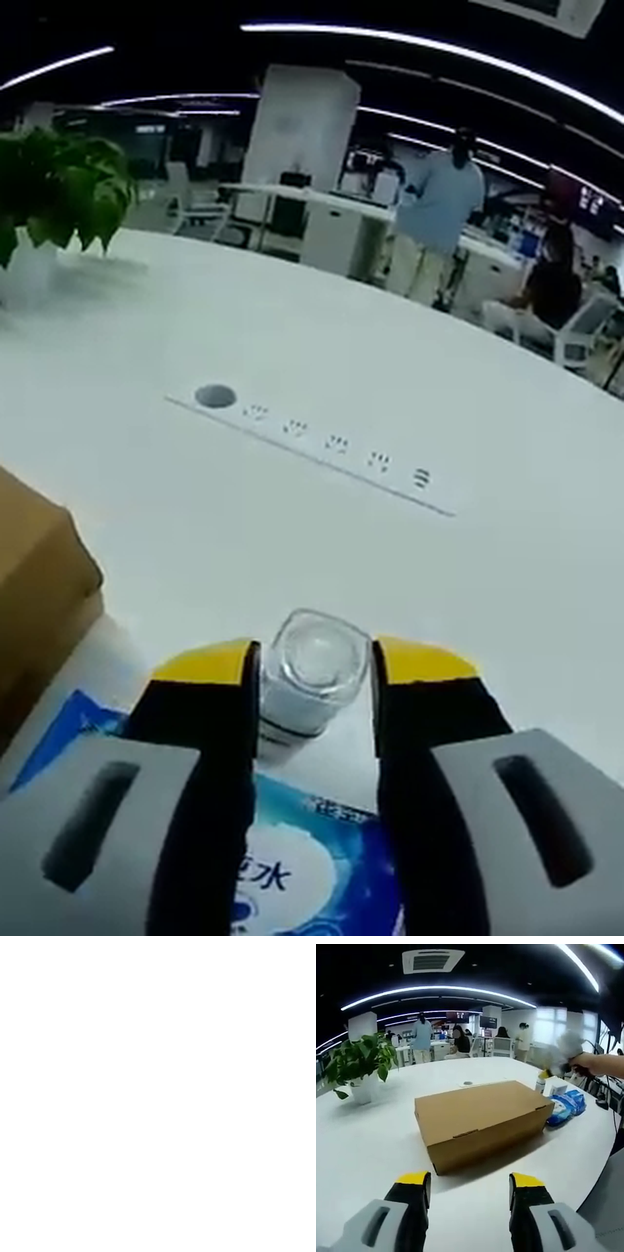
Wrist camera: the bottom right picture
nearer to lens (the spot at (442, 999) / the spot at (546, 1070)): the spot at (546, 1070)
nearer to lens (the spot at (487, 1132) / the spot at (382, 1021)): the spot at (487, 1132)
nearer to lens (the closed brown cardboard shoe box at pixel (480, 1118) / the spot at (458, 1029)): the closed brown cardboard shoe box at pixel (480, 1118)
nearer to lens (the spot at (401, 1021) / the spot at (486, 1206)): the spot at (486, 1206)
